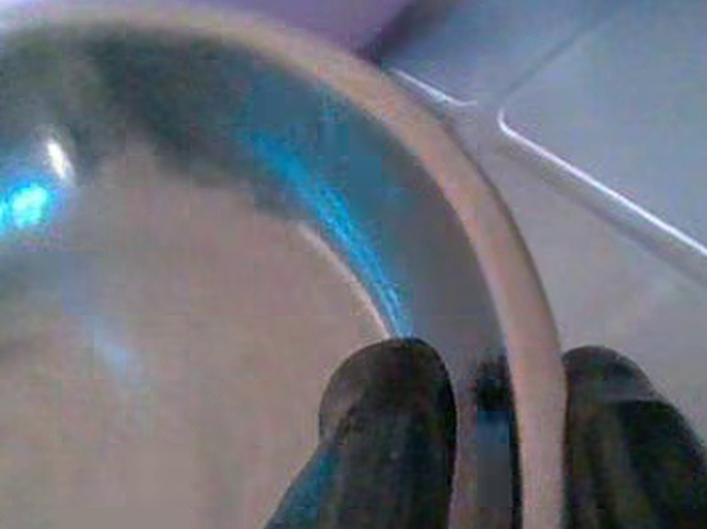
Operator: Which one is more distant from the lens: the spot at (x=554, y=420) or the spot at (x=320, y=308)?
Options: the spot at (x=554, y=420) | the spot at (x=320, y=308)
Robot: the spot at (x=320, y=308)
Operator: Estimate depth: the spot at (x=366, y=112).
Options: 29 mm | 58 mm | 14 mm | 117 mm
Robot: 117 mm
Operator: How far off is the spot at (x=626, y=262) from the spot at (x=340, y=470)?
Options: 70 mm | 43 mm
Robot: 70 mm
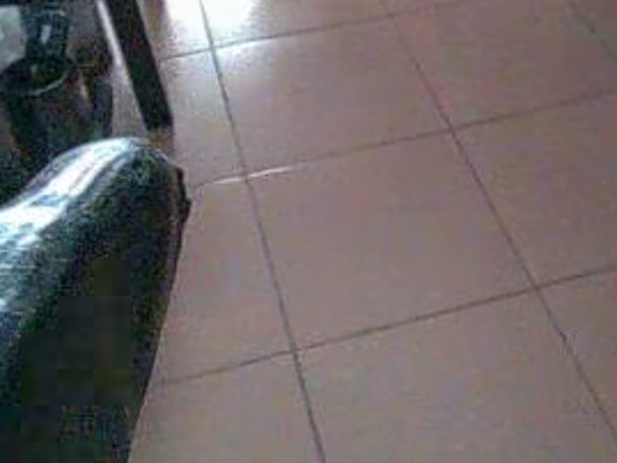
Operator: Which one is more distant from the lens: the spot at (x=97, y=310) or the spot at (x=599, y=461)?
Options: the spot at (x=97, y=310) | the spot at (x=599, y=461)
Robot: the spot at (x=599, y=461)
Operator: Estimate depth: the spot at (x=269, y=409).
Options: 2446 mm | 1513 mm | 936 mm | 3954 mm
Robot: 936 mm
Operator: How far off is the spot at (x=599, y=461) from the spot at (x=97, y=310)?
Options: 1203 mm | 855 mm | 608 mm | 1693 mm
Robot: 855 mm
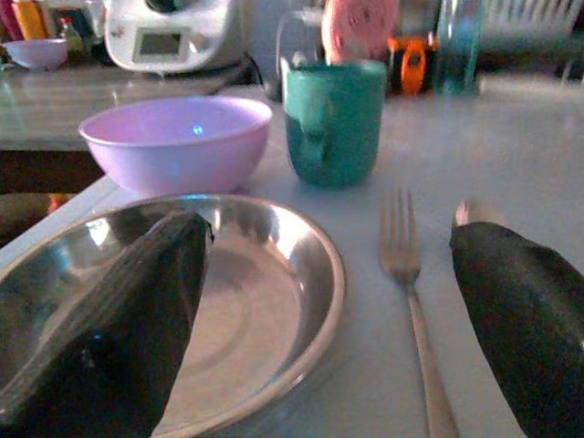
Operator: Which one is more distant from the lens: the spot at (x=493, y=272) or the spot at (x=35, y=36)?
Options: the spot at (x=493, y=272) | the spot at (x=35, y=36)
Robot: the spot at (x=35, y=36)
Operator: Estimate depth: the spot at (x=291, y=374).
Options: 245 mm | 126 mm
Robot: 126 mm
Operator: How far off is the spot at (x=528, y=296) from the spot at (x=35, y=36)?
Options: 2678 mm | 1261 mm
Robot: 1261 mm
